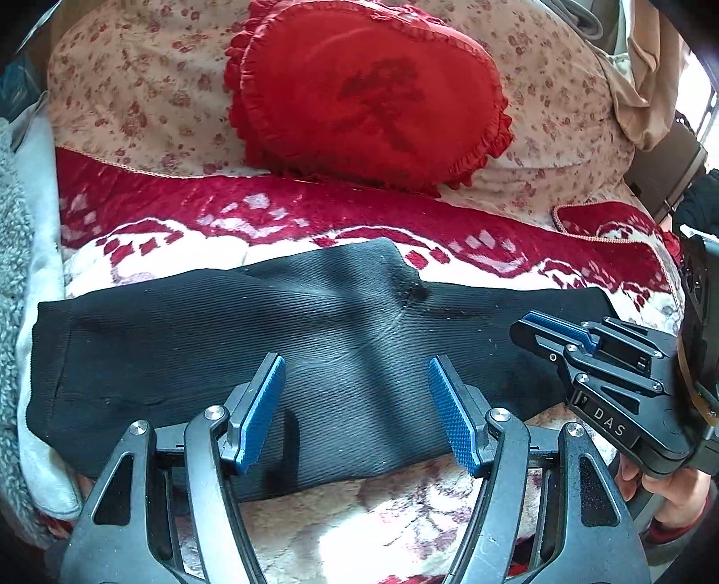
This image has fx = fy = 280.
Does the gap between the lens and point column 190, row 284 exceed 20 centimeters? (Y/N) N
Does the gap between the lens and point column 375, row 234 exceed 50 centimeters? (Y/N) N
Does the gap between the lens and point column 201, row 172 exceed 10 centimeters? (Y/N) Y
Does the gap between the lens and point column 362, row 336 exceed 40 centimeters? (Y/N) N
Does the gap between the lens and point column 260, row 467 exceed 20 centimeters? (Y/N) N
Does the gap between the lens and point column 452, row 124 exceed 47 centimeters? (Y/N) N
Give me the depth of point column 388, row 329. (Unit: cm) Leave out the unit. 17.8
